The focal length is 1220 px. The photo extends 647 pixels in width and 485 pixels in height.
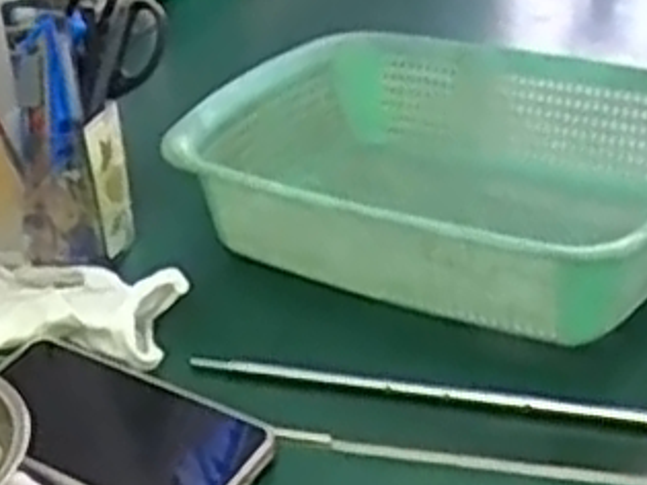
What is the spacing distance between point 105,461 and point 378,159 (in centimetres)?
33.7

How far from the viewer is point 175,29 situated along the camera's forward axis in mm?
1084

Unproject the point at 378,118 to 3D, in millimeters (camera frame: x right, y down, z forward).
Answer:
(36, -81, 799)

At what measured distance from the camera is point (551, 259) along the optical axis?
0.571 m

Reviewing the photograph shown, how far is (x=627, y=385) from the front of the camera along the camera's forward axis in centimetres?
65.3

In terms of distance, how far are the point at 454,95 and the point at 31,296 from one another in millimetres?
290

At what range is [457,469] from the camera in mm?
558

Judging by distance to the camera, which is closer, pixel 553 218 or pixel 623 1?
pixel 553 218

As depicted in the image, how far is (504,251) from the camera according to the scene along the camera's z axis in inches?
22.98

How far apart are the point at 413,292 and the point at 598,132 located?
0.177 m

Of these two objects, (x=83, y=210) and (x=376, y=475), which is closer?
(x=376, y=475)

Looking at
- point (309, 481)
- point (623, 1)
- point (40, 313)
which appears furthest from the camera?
point (623, 1)

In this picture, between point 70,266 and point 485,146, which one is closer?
point 70,266

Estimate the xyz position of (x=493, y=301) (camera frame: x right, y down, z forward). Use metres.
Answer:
(0.084, 0.029, 0.609)

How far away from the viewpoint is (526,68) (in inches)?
29.60

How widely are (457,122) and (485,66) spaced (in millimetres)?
39

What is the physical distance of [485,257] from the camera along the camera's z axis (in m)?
0.592

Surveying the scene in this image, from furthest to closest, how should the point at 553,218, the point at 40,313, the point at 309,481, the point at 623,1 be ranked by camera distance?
the point at 623,1
the point at 553,218
the point at 40,313
the point at 309,481

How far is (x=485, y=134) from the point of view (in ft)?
2.522

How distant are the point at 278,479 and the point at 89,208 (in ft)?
0.714

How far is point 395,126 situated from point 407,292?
0.613ft

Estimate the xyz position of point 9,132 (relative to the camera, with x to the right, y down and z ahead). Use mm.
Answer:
(-178, -62, 684)

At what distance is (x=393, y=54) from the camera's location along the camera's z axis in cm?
78.8
